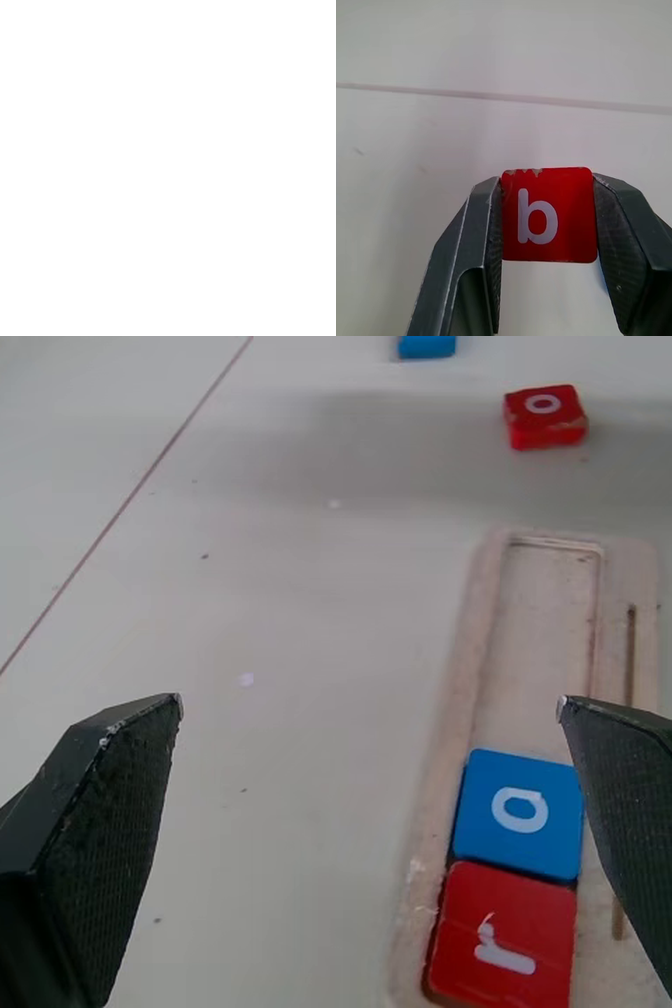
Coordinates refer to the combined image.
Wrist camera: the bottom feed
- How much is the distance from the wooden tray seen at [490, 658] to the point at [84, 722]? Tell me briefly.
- About 13.8 centimeters, straight-line.
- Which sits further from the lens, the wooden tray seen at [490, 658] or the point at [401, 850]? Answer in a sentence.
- The wooden tray seen at [490, 658] is more distant.
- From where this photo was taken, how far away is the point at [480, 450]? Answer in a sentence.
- I'd estimate 24.6 centimeters.
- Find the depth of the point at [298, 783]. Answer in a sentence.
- Its depth is about 16.9 centimeters.
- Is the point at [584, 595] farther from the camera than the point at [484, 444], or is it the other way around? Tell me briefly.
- the point at [484, 444]
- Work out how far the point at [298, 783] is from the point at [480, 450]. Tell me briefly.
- Approximately 17.1 centimeters.
